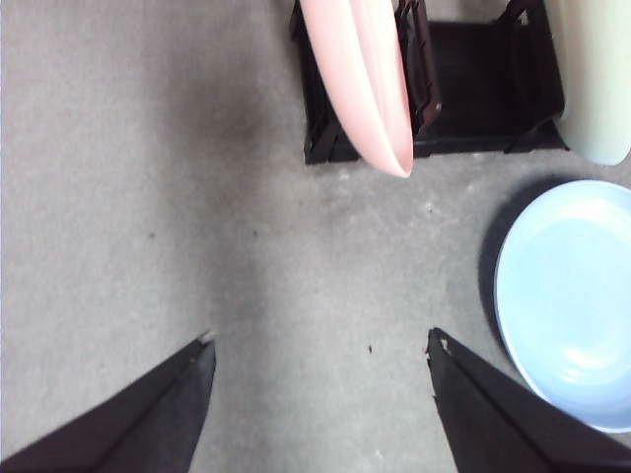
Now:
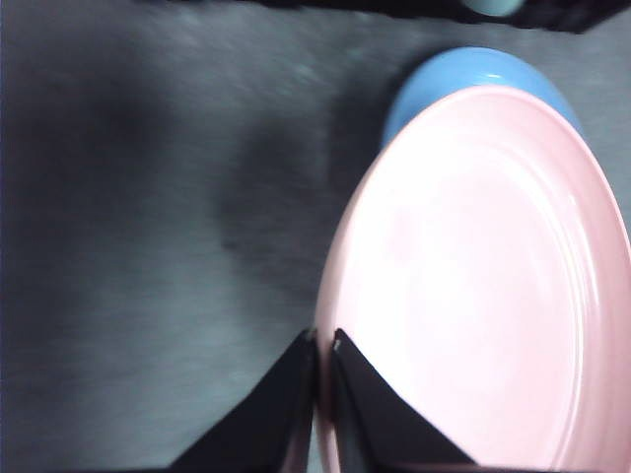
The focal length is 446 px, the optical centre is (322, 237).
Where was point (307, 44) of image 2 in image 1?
[431, 185]
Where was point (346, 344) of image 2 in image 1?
on the gripper
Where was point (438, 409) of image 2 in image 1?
out of view
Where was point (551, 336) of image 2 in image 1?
out of view
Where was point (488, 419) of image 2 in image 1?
out of view
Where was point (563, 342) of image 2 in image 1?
out of view
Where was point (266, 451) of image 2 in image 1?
on the gripper
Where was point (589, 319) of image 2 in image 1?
out of view
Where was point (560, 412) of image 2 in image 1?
out of view
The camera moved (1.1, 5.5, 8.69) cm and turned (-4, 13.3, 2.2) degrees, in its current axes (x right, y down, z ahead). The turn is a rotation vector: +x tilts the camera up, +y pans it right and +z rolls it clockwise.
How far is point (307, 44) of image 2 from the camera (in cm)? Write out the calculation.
Match in image 1: (431, 185)
Lens distortion: small
With the camera's turn undone = (431, 185) rotated by (4, -13.3, -2.2) degrees = (323, 153)
Parallax in y = 153 - 44 = 109 px
Pixels from centre = 153 - 237 = -84 px
Depth = (focal length * move down - pixels from centre * move ahead) / parallax = (446 * 5.5 - (-84) * 8.69) / 109 = (2453 - (-729.96)) / 109 = 3182.96 / 109 = 29.2 cm
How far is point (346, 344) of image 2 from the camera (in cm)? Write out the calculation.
Match in image 1: it moves with the camera, so can't triangulate
Depth ≈ 11.0 cm
